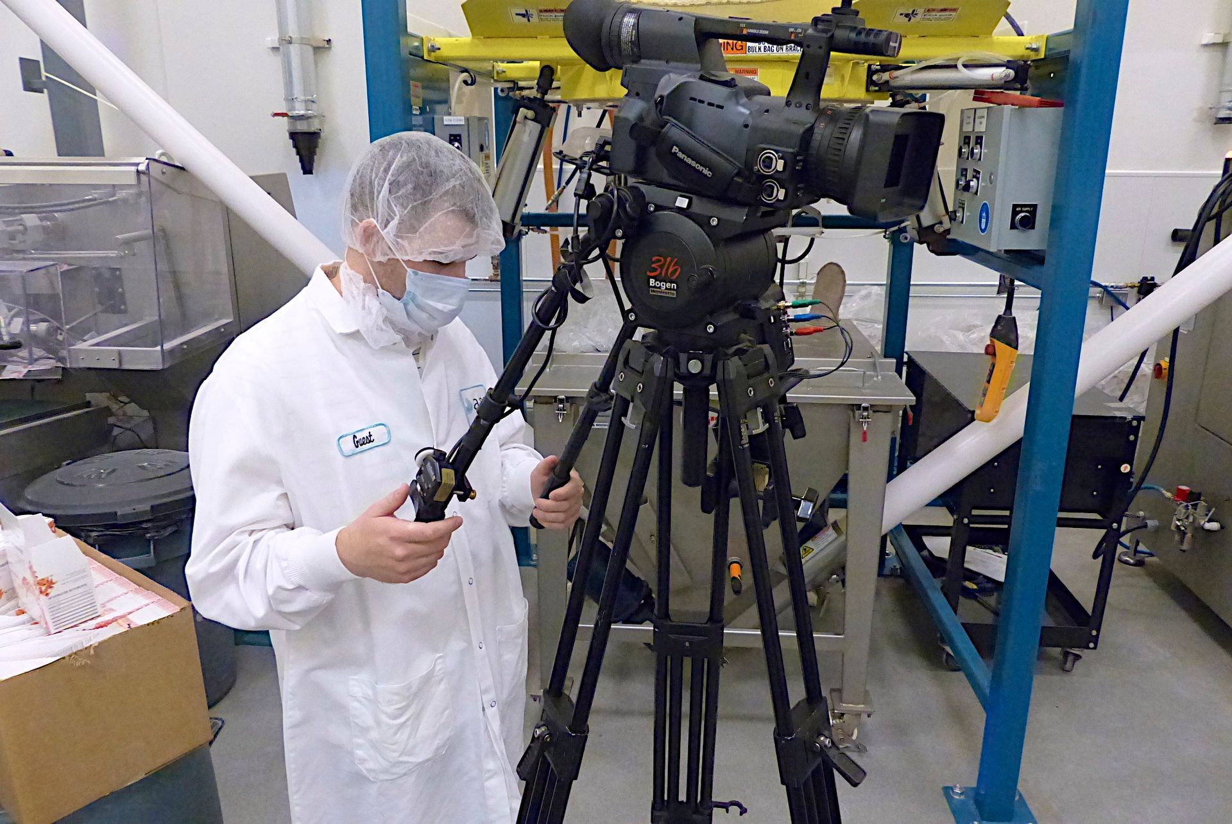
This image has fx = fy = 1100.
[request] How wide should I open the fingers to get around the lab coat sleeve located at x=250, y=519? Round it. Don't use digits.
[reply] nineteen centimetres
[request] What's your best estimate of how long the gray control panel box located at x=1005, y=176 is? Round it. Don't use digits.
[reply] twenty-six centimetres
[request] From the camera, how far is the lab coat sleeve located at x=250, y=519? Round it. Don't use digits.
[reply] one hundred forty-five centimetres
